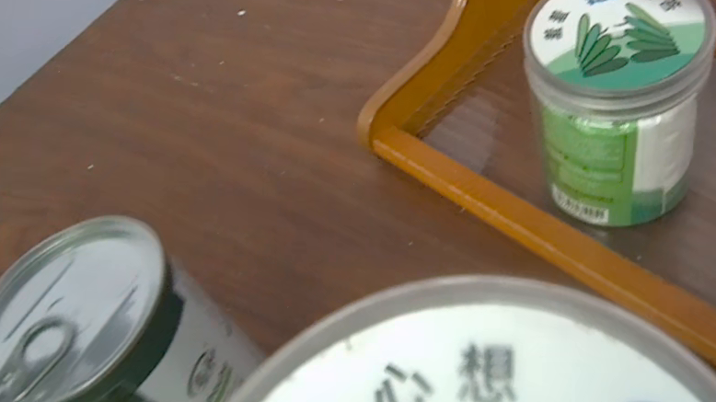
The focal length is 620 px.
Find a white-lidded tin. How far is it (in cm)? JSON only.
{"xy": [617, 40], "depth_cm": 26.6}
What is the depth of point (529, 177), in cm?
35.0
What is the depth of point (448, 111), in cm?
39.7
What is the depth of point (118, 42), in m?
0.563
